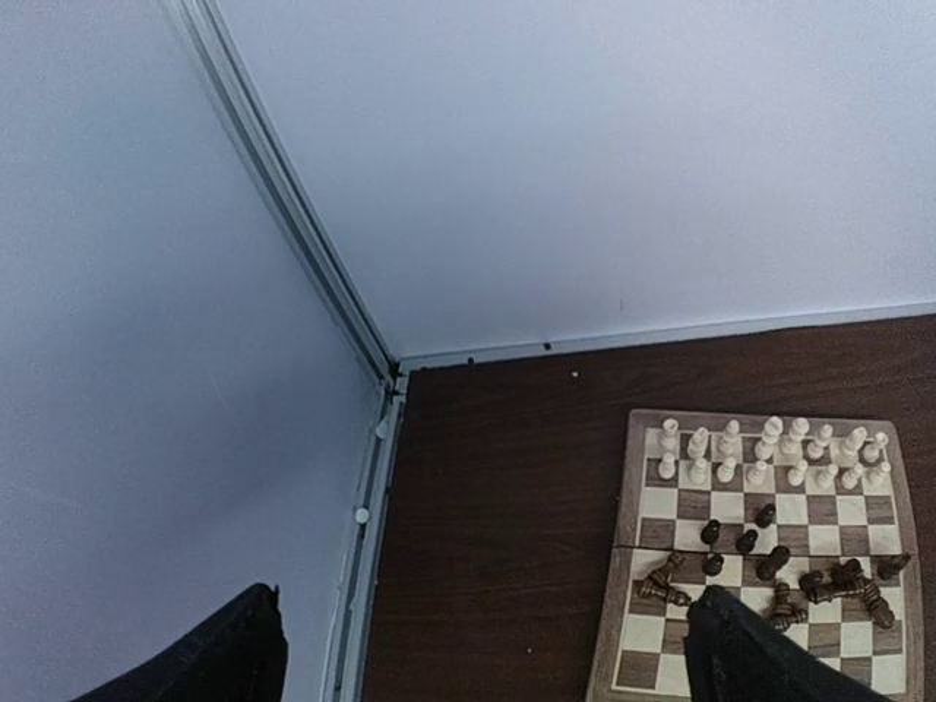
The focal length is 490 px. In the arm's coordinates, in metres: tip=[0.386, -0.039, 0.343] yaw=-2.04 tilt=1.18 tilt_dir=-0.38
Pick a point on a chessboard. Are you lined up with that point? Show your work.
Chessboard: pixel (829, 525)
Spot straight below the gripper: below the picture
Offset right in the picture ≈ 0.240 m
Offset up in the picture ≈ 0.107 m
Picture right, in the arm's axes = (cos(yaw), sin(yaw)) = (cos(-2.04), sin(-2.04)) = (-0.452, -0.892)
Picture up, in the arm's axes = (-sin(yaw), cos(yaw)) = (0.892, -0.452)
Move = offset right · picture right + offset up · picture up = 0.240 · (-0.452, -0.892) + 0.107 · (0.892, -0.452) = (-0.013, -0.262) m
Goal = tip + move = (0.386, -0.039) + (-0.013, -0.262) = (0.373, -0.301) m
Distance to move = √((-0.013)² + (-0.262)²) = 0.262 m
Lined up (within 0.02 m)? 0.262 ≥ 0.02, so no
